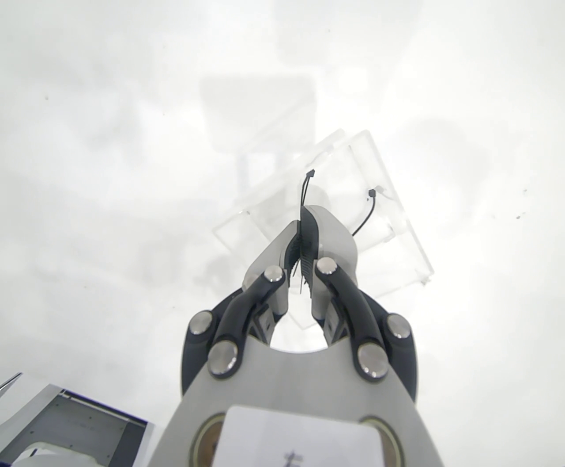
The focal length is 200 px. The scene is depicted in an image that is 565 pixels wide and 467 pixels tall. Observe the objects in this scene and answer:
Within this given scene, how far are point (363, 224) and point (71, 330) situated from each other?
29.7cm

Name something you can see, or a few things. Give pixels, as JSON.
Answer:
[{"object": "clear plastic box", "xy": [397, 247]}, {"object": "thin black zip tie", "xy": [303, 193]}]

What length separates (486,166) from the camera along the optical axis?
0.13m

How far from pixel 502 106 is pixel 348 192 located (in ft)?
0.33

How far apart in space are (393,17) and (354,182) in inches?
3.39

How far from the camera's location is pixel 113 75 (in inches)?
4.39

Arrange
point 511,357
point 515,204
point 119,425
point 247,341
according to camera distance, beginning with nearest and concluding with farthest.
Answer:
point 247,341 → point 515,204 → point 511,357 → point 119,425

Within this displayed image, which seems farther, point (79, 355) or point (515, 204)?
point (79, 355)

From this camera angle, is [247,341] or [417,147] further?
[417,147]

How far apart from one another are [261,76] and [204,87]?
3.4cm

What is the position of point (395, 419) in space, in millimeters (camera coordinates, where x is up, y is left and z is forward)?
(-51, -24, 50)

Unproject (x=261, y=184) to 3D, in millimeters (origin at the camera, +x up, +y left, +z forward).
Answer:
(23, 26, 136)

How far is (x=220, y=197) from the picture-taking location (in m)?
0.14

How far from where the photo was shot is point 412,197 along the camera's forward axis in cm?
13.9

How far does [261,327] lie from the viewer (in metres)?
0.08

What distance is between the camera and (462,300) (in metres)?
0.17

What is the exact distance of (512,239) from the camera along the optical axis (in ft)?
0.49

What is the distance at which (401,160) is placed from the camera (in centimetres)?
12.9
